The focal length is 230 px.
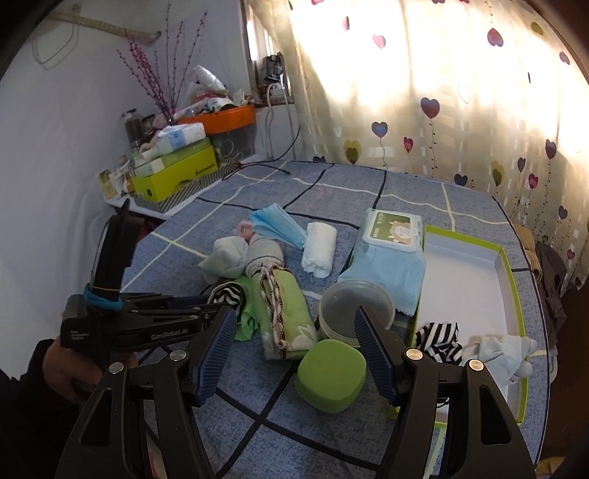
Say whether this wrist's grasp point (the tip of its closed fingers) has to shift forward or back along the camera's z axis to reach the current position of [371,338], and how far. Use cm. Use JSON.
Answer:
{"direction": "back", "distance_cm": 3.8}

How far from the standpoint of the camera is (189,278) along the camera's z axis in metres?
0.326

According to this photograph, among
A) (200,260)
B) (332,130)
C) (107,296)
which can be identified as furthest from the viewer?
(332,130)

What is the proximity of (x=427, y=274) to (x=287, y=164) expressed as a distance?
54.2 centimetres

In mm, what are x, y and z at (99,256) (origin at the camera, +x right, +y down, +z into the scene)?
(-139, 4, 118)

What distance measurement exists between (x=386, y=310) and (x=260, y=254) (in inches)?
6.62

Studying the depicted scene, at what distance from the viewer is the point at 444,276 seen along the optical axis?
271 millimetres

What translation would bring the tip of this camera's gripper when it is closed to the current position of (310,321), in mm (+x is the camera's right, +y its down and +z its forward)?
(16, 38, 101)

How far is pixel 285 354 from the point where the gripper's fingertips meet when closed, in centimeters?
8.4

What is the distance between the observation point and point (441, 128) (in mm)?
478

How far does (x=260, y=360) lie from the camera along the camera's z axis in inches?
8.59

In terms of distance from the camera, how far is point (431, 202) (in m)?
0.430

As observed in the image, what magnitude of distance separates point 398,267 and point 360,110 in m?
0.523

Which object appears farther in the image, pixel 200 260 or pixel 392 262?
pixel 200 260

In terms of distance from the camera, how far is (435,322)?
220 mm

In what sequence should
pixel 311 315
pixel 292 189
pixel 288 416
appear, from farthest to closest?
pixel 292 189
pixel 311 315
pixel 288 416

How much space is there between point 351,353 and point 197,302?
7.18 inches

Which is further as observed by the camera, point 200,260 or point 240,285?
point 200,260

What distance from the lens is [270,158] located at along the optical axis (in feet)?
2.817

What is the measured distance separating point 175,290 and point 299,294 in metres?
0.197

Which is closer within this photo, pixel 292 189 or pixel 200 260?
pixel 200 260

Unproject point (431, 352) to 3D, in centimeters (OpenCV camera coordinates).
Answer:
(13.0, 9.6, 17.0)

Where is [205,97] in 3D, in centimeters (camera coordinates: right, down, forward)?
(-32.8, -56.8, 65.4)

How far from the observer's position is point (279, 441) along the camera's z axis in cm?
14.8

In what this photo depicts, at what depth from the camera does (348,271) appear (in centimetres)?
24.6

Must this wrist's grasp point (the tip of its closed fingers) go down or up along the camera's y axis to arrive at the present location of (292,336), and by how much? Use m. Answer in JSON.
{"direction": "down", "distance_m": 0.044}

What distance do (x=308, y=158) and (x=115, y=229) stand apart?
2.099 feet
